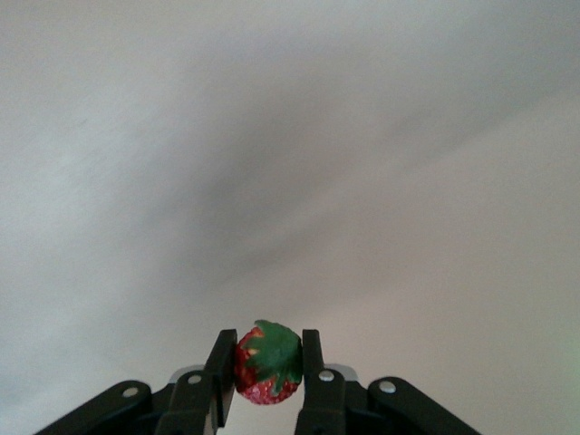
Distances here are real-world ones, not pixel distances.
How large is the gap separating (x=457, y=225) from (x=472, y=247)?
3.0 centimetres

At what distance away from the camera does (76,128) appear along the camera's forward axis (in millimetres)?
274

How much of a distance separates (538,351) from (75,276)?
1.624ft

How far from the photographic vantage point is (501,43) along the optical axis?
0.23 meters

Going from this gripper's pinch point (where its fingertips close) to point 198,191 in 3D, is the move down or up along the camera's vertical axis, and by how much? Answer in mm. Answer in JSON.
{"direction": "up", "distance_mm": 83}

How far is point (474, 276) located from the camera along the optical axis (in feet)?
1.07

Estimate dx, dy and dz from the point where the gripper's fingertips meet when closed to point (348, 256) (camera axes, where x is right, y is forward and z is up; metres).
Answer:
(0.062, 0.159, 0.026)

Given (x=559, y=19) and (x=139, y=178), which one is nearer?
(x=559, y=19)

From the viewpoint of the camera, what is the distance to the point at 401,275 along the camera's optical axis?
33.0 cm

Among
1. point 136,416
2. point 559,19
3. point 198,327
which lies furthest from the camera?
point 198,327

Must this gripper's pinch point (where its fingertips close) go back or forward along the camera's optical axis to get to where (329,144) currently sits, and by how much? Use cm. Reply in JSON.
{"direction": "forward", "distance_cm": 10.4}

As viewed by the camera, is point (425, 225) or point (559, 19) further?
point (425, 225)

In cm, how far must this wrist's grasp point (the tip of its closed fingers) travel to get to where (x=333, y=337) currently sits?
23.2

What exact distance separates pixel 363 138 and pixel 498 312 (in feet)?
0.76

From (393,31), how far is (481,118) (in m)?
0.09

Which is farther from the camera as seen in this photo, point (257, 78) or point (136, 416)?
point (257, 78)

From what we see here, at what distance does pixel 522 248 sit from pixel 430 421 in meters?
0.27

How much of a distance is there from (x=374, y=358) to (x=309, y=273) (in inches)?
5.58

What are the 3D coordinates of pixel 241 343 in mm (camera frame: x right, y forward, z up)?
(-21, 147, -52)

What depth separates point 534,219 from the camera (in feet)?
0.95

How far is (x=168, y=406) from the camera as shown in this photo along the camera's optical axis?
10.8 centimetres

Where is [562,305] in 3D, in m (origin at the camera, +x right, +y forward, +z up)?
(0.264, 0.339, -0.085)

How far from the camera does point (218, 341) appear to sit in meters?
0.15

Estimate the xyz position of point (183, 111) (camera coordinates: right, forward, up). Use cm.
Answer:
(-8.1, 26.2, 8.1)

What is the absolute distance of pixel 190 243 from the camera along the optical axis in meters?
0.33

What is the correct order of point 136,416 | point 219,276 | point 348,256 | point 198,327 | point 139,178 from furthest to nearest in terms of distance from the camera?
point 198,327, point 219,276, point 348,256, point 139,178, point 136,416

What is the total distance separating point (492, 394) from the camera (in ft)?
1.36
